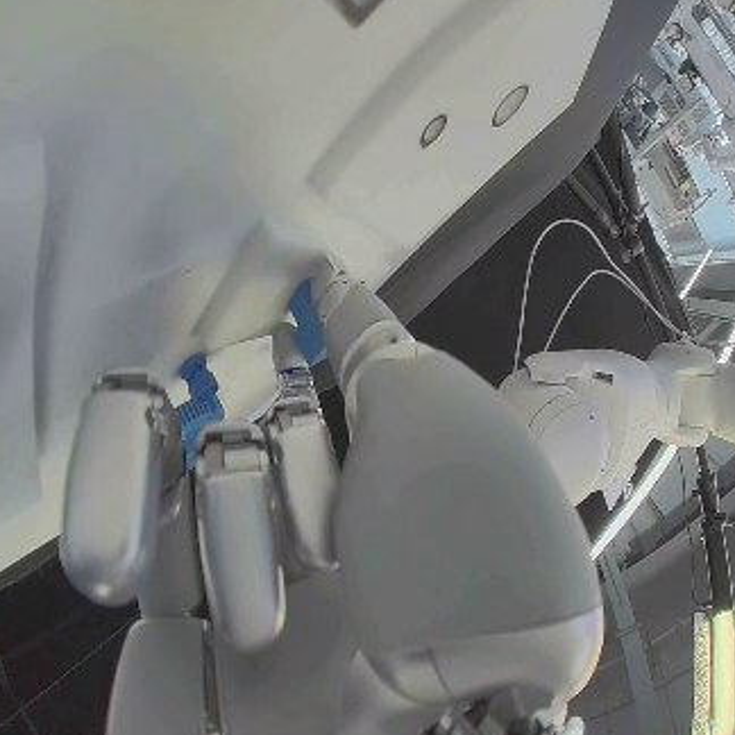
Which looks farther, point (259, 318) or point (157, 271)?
point (259, 318)

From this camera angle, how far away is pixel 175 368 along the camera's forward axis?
122 millimetres

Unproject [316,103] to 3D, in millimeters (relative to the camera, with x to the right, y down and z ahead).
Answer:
(-13, -56, 70)

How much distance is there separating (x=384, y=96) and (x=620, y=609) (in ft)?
9.800

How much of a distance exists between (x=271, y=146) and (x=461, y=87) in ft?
0.224

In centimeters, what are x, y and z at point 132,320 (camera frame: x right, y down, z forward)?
(-7.3, -1.2, 7.9)

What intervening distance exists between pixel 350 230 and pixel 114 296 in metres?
0.099

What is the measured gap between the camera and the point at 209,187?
0.221ft

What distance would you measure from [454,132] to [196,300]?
11.5cm

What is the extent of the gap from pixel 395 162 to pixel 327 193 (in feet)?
0.097

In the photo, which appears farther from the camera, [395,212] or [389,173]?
[395,212]

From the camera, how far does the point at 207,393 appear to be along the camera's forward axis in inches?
5.16

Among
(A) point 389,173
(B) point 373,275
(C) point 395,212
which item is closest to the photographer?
(A) point 389,173

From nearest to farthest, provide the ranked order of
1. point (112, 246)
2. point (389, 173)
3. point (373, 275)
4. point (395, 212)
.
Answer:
point (112, 246)
point (389, 173)
point (395, 212)
point (373, 275)

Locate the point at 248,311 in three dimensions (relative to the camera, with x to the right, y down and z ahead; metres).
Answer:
(-0.050, -0.019, 0.122)

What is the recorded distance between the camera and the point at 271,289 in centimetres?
12.3

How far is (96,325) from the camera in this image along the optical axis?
6.7 cm

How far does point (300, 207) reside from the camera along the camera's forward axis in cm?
10.1

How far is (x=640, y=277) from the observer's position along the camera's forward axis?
517 mm

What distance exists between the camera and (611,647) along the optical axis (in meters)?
1.659

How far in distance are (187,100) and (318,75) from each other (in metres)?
0.033

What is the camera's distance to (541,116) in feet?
0.510

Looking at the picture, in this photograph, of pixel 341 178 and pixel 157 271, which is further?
pixel 341 178
